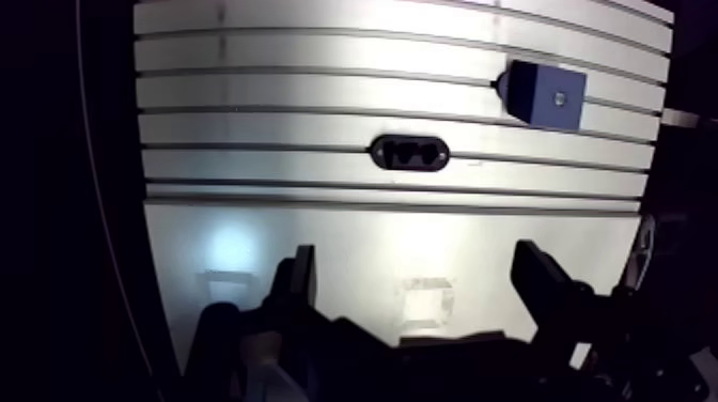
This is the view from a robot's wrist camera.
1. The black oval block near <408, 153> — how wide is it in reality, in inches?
1.8 in
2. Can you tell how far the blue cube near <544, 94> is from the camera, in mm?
432 mm
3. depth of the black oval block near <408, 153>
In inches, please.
20.2 in
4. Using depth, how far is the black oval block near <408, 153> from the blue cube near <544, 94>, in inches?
7.4 in
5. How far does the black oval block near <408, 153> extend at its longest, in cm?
11.0 cm
